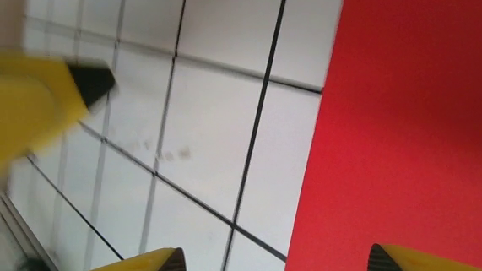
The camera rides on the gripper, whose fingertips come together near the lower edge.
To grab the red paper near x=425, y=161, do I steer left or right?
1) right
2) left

1

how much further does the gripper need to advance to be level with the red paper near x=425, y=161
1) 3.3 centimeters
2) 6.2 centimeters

2

